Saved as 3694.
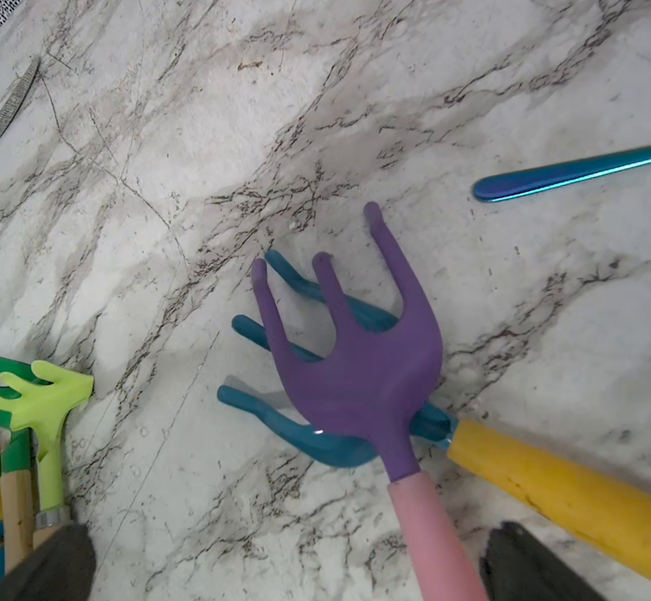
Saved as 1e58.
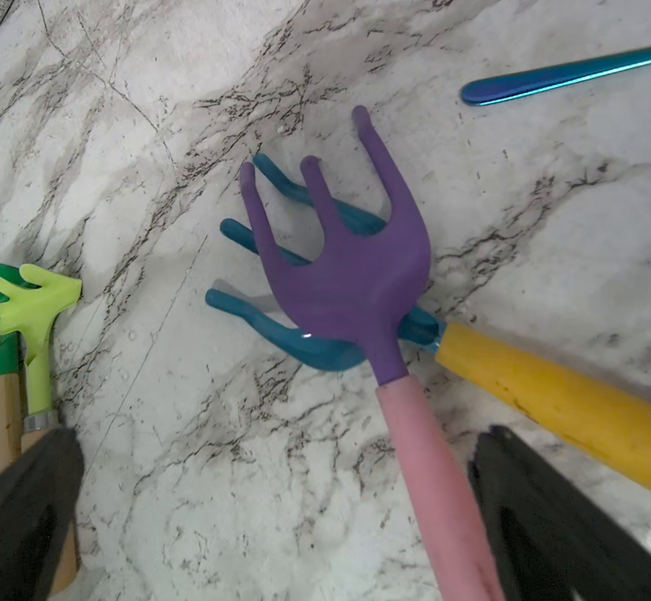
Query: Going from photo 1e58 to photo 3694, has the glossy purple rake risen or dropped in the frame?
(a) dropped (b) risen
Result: a
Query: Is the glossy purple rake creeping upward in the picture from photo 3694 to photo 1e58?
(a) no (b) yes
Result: b
